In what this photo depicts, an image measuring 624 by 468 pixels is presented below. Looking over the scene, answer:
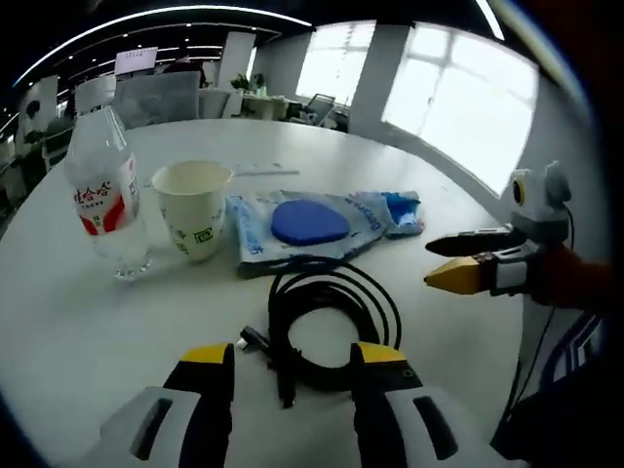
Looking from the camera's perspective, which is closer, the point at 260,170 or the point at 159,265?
the point at 159,265

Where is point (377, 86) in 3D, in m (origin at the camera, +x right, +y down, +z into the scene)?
(0.961, -2.114, 1.977)

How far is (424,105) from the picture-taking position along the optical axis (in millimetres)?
1672

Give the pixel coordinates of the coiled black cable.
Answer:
(331, 322)

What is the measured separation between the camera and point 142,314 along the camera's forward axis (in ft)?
0.460

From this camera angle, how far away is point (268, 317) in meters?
0.172

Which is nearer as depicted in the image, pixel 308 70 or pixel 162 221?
pixel 162 221

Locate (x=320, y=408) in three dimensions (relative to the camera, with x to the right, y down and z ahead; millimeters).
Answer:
(12, 122, 121)

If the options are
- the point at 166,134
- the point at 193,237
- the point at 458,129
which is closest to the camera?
the point at 193,237

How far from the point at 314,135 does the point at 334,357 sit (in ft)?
2.263

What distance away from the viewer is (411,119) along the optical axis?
74.59 inches

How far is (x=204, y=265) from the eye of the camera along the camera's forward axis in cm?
19.5

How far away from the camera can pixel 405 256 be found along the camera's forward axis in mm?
262

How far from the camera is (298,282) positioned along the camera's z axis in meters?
0.205

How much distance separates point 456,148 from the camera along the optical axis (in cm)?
156.9

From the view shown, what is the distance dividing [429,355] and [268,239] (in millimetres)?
213

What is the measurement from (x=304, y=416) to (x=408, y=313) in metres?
0.149

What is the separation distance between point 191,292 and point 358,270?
17.3cm
